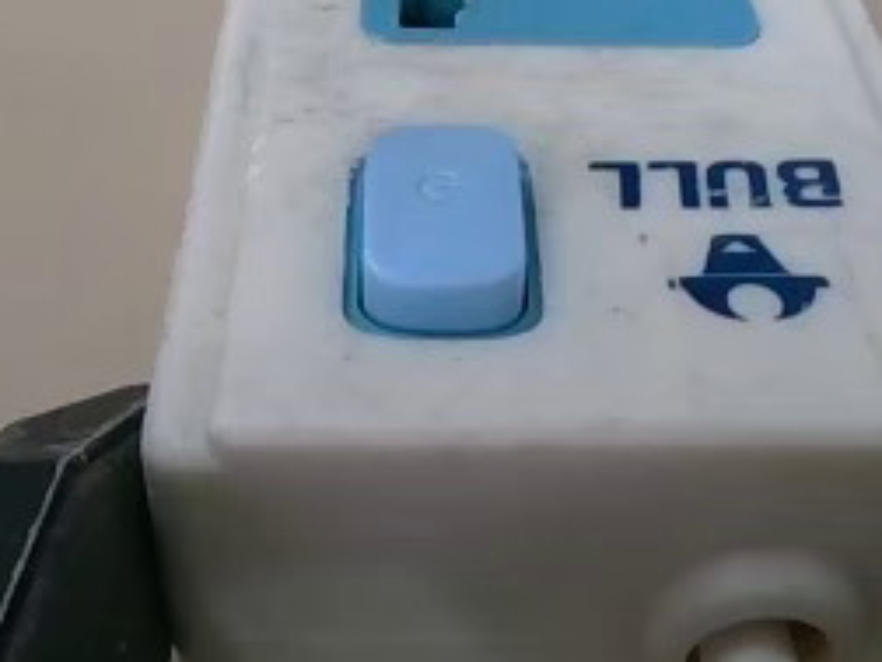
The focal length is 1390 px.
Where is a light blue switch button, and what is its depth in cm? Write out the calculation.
Position in the image: (439, 183)
Opposite edges: (355, 231), (526, 231)
Apparent size = 526 - 355 = 171 px
Physical size ≈ 1.1 cm
Distance = focal length * physical size / apparent size = 1390 * 1.1 / 171 = 8.9 cm
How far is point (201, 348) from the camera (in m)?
0.083
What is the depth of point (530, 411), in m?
0.079
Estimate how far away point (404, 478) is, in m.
0.079
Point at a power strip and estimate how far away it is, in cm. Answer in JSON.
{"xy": [586, 338], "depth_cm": 8.4}
